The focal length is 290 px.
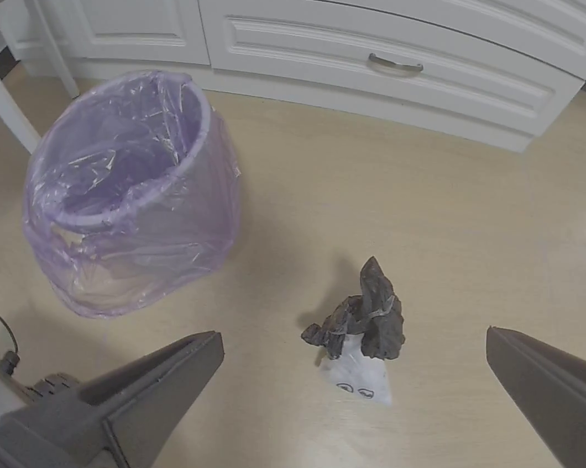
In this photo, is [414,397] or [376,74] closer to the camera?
[414,397]

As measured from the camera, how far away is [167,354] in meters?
0.077

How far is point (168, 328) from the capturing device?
1.466 feet

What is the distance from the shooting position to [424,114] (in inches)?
22.08

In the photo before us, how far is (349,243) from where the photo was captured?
49.8 cm

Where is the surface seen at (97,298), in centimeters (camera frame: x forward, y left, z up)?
(27.2, 20.1, -6.9)

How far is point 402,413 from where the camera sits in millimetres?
383

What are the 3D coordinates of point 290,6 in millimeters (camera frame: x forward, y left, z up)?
(416, 20, 397)

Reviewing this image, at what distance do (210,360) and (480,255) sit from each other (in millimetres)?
540

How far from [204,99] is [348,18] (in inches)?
12.07

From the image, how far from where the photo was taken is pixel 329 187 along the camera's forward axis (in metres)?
0.544

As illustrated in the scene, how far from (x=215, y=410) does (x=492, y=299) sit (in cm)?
49.4

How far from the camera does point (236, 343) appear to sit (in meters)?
0.437

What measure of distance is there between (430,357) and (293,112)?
1.869ft

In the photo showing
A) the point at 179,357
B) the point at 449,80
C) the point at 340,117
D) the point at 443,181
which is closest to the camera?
the point at 179,357

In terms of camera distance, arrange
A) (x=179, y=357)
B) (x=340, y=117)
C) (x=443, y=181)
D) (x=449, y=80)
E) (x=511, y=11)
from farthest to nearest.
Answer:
(x=340, y=117) > (x=443, y=181) > (x=449, y=80) > (x=511, y=11) > (x=179, y=357)

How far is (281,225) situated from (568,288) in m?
0.610

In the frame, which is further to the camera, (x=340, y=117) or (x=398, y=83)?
(x=340, y=117)

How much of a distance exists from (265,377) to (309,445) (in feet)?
0.389

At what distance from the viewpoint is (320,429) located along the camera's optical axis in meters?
0.382

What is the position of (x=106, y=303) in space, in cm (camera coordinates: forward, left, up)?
(28.0, 19.5, -7.5)

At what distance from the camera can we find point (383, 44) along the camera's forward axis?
437mm

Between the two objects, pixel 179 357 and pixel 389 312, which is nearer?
pixel 179 357
